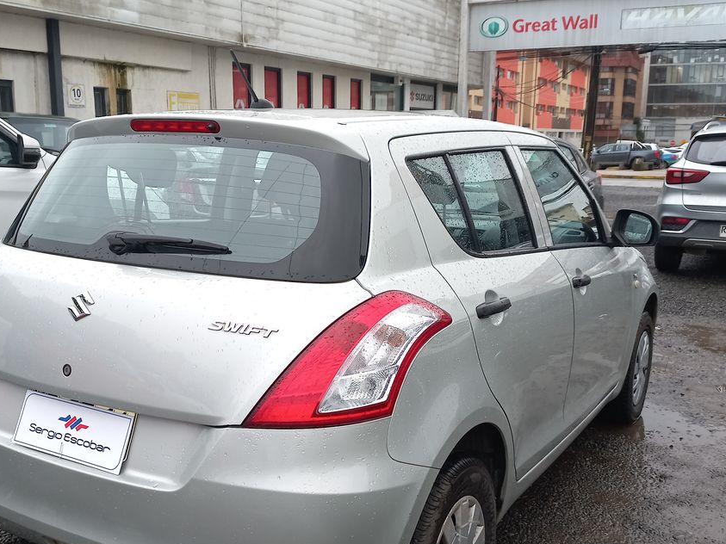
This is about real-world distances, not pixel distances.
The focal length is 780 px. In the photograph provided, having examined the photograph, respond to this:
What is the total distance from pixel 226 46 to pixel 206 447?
1876 cm

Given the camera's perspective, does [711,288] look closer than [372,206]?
No

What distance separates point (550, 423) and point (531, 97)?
74.2 m

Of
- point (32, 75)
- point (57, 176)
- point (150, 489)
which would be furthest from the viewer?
point (32, 75)

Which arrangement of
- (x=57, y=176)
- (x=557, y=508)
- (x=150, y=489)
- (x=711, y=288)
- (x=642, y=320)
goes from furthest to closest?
1. (x=711, y=288)
2. (x=642, y=320)
3. (x=557, y=508)
4. (x=57, y=176)
5. (x=150, y=489)

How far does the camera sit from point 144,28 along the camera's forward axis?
54.4 feet

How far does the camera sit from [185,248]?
86.9 inches

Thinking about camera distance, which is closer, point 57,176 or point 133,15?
point 57,176

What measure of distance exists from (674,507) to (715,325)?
3.88 metres

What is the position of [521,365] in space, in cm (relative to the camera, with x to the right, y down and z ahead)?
(53, 32, 263)

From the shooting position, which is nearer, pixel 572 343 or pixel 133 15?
pixel 572 343

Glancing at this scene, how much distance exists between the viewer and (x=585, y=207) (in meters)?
3.69

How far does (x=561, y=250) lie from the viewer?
10.4ft

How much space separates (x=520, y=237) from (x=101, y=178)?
150cm

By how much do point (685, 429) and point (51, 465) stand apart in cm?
365

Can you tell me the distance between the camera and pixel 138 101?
57.7ft

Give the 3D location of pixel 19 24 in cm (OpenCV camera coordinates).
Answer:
(-643, -463, 1465)

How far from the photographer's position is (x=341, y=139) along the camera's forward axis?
2.27m

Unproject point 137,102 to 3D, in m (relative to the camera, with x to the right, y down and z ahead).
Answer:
(-5.07, -3.81, 17.55)

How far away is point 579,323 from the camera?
318cm

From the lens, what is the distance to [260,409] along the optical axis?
1.89m

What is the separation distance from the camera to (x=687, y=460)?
13.3ft

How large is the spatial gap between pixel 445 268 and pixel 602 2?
25592 mm
